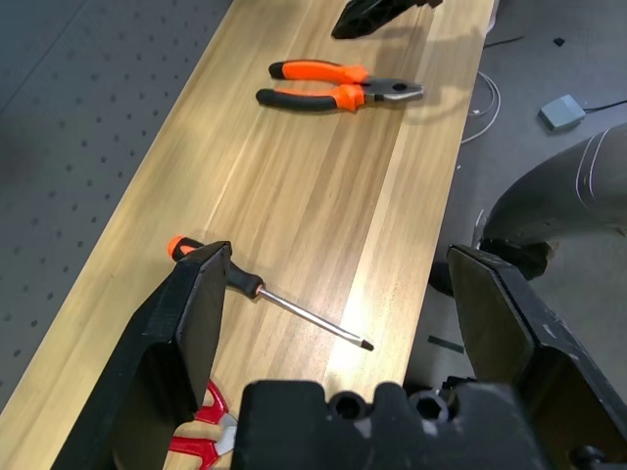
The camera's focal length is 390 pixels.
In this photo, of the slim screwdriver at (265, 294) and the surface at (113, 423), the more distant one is the slim screwdriver at (265, 294).
